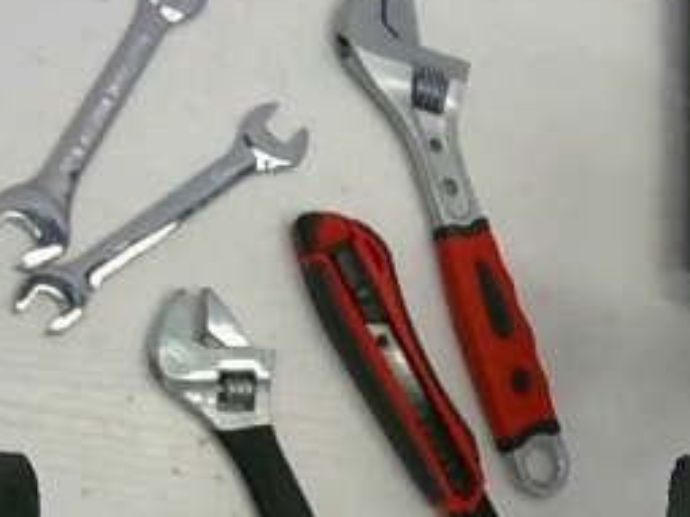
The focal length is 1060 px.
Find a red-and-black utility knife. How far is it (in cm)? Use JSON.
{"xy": [345, 266], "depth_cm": 44.7}
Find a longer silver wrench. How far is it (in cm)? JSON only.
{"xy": [39, 201], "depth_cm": 40.4}
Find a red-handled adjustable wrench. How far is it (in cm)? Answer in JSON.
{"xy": [412, 79], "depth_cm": 49.1}
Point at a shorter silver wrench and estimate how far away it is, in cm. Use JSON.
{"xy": [69, 282], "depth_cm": 40.4}
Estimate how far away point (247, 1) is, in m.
0.470
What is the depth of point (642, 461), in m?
0.533
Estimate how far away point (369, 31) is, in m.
0.484
